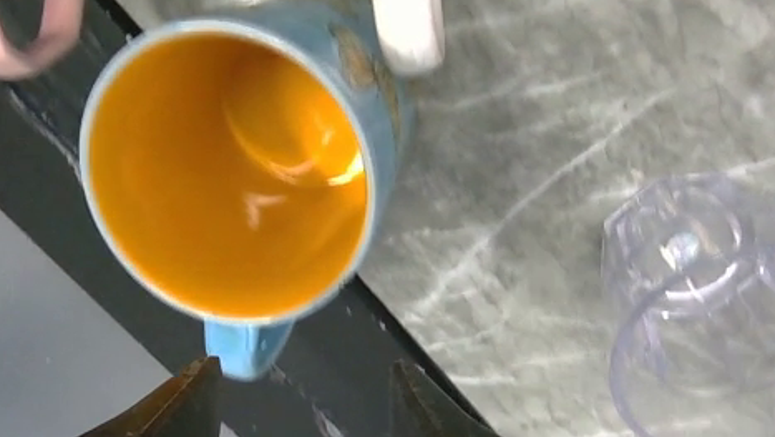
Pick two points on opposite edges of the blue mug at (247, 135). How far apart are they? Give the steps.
Actual size ≈ 7.8 cm
Edges: (149, 32), (363, 257)
Apparent size = √((363 − 149)² + (257 − 32)²) = 311 px
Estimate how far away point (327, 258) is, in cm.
19.9
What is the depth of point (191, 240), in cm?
20.9
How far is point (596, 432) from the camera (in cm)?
32.8
